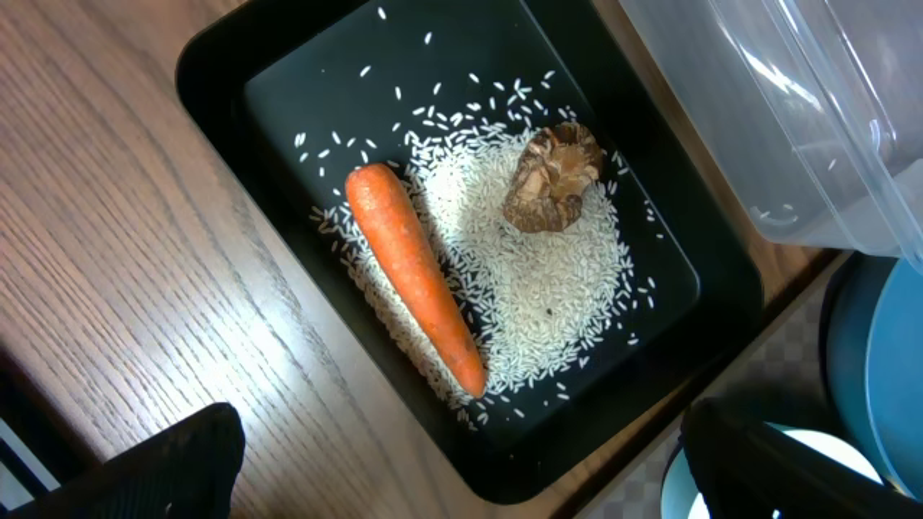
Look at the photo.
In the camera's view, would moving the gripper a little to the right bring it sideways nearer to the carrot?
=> No.
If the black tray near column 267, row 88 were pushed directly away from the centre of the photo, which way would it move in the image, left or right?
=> Left.
